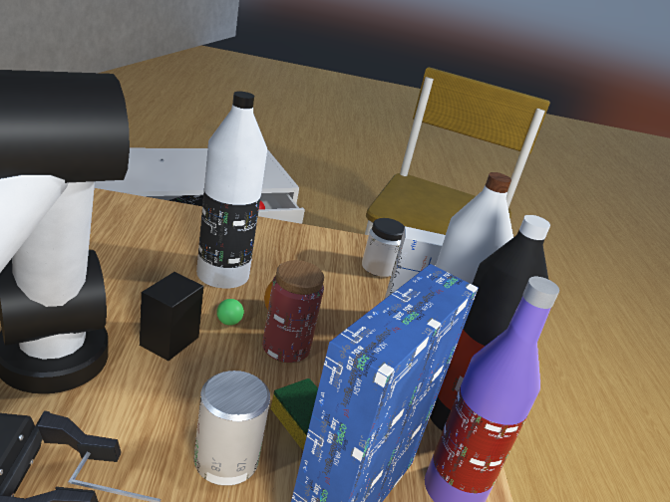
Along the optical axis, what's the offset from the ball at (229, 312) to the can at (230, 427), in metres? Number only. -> -0.266
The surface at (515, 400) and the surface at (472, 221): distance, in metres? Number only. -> 0.265
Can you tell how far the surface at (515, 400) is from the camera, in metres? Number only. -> 0.614
